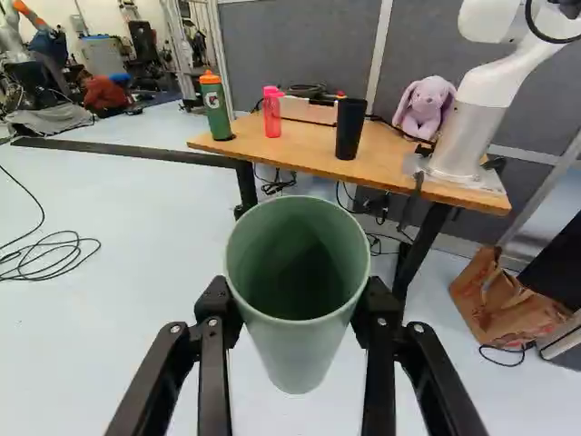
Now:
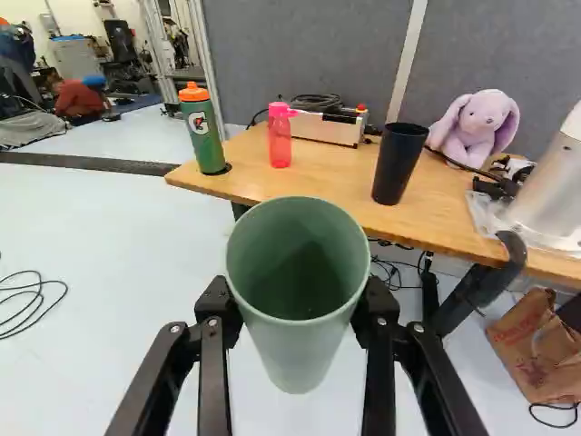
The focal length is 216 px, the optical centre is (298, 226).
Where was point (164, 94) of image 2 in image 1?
[183, 89]
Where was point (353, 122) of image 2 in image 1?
[332, 105]
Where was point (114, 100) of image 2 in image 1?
[136, 96]
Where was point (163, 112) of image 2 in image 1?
[181, 107]
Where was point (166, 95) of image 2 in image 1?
[184, 91]
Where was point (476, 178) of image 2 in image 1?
[419, 145]
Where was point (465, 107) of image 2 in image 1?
[414, 91]
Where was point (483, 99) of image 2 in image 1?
[425, 83]
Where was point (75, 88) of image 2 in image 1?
[102, 83]
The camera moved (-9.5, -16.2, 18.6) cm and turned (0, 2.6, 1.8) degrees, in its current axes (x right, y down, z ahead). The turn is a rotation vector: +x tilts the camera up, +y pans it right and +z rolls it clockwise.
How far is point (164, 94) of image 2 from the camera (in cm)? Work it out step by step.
Match in image 1: (183, 89)
Lens distortion: small
With the camera's turn undone = (183, 89) rotated by (0, -2.6, -1.8) degrees = (166, 89)
Shift in y = 89 − 94 = -5 px, too small to triangulate
Depth by eye ≈ 291.1 cm
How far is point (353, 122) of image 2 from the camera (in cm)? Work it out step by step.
Match in image 1: (332, 105)
Lens distortion: small
With the camera's turn undone = (332, 105) rotated by (0, -2.6, -1.8) degrees = (318, 105)
Shift in x = 318 − 353 = -35 px
Pixels from centre = 318 − 298 = 20 px
Depth = (focal length × move right − pixels from centre × move ahead) ÷ shift = (216 × (-9.5) − 20 × 18.6) ÷ (-35) = (-2052 − 372) ÷ (-35) = -2424 ÷ (-35) = 69.3 cm
